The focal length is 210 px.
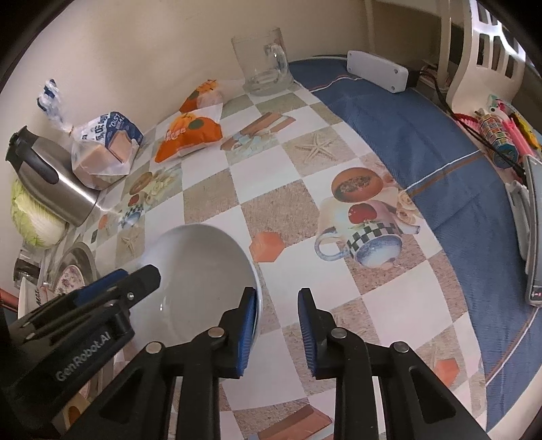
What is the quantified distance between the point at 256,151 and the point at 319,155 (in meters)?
0.075

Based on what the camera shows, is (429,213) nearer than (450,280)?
No

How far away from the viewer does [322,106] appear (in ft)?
0.795

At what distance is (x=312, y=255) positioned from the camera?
0.552ft

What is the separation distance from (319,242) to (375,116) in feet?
0.637

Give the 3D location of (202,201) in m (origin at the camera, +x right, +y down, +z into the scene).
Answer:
(-0.081, -0.041, 0.222)

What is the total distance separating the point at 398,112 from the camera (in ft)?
0.693

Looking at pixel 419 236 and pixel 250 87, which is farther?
pixel 250 87

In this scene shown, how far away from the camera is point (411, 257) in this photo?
14.5 centimetres

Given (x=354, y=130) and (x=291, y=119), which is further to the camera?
(x=291, y=119)

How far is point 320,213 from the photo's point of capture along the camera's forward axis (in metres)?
0.181

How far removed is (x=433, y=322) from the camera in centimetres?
12.0

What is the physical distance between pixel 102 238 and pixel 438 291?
0.442m

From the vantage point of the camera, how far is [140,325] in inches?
5.54

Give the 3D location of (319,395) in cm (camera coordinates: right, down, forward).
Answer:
(3.4, 11.9, 12.3)

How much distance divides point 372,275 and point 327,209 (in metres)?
0.070

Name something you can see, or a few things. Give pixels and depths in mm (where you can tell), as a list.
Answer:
- plain white bowl (200, 271): 163 mm
- glass mug (263, 64)
- blue cloth (407, 135): 192 mm
- white box (376, 69)
- floral plate (69, 276)
- cabbage (34, 217)

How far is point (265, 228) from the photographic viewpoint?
18.8cm
